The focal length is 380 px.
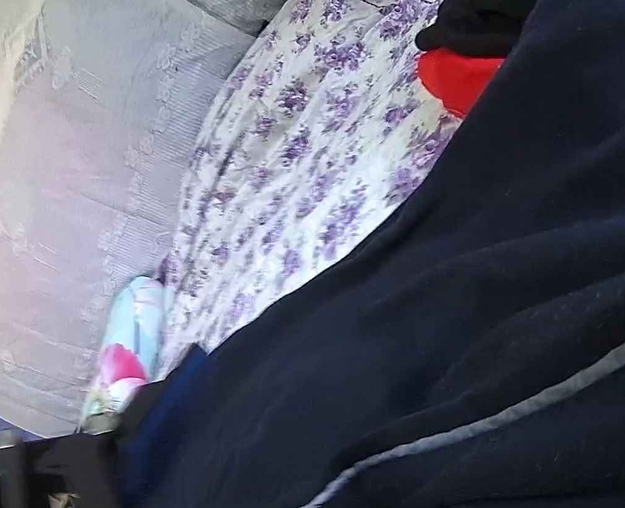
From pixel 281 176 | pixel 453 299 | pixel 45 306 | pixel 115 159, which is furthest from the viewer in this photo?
pixel 45 306

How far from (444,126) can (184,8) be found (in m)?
0.592

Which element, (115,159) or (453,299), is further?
(115,159)

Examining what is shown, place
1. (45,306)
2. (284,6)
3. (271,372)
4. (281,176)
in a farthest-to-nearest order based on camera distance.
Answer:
1. (45,306)
2. (284,6)
3. (281,176)
4. (271,372)

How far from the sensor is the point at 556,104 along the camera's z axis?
8.2 cm

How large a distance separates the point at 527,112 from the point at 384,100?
0.266 meters

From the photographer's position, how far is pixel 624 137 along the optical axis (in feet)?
0.205

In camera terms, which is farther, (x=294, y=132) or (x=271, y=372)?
(x=294, y=132)

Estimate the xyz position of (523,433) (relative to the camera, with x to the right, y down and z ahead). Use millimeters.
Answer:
(45, 40, 67)

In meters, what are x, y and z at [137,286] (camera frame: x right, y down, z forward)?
(-0.410, 0.077, 0.820)

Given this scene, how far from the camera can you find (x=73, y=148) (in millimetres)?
692

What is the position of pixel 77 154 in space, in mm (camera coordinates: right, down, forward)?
(-523, -211, 699)

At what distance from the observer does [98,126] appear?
671 mm

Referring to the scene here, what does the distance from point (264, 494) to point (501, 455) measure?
0.401 feet

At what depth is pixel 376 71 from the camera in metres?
0.432

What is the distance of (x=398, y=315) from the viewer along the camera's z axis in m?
0.146

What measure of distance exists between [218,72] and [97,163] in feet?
1.091

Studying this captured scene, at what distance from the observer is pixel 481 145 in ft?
0.372

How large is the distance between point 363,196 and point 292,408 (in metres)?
0.159

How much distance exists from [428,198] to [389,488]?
109 millimetres

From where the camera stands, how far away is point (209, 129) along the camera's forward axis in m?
0.666

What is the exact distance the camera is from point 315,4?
0.500m

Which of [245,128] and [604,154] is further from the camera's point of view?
[245,128]
